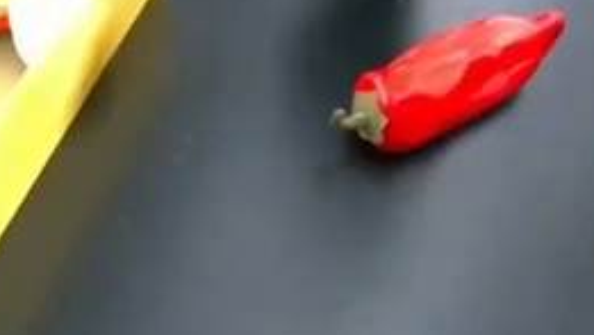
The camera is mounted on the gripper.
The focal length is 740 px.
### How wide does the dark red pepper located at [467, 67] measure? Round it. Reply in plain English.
roughly 4 cm

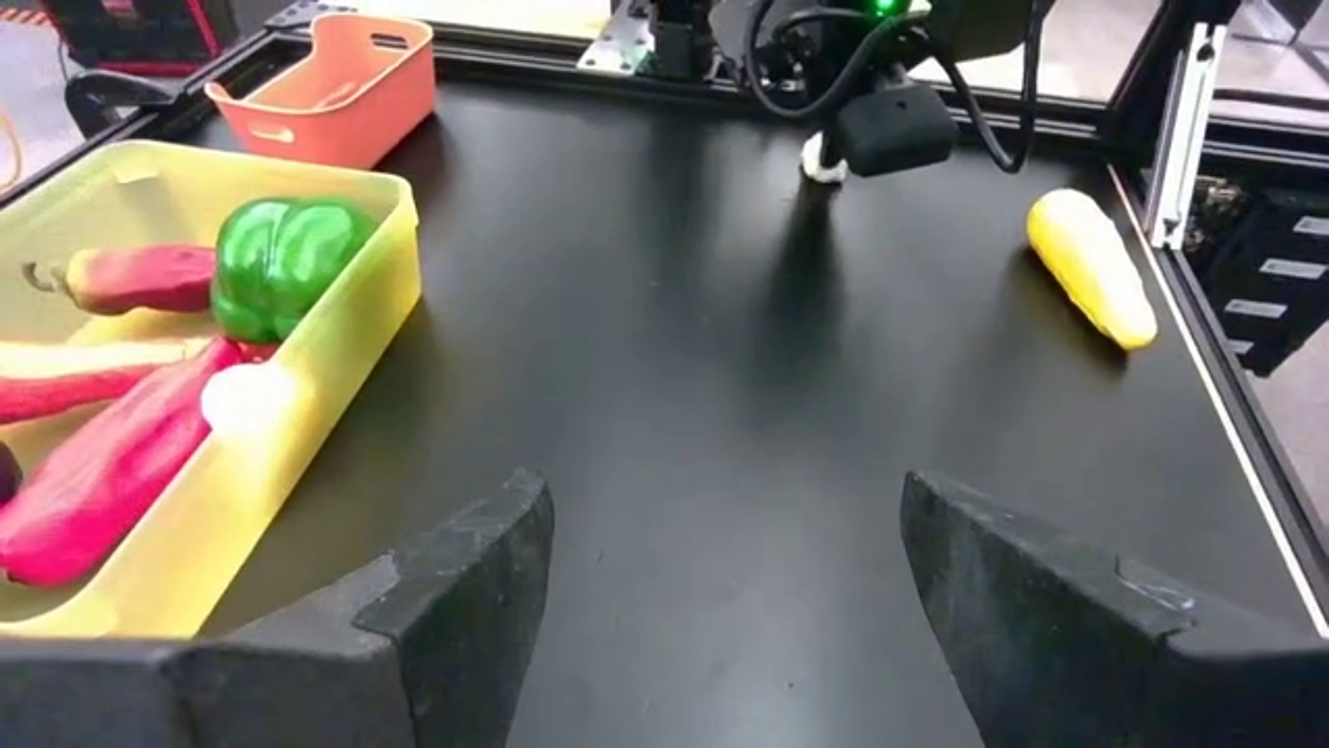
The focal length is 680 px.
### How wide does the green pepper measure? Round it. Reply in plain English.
roughly 8 cm

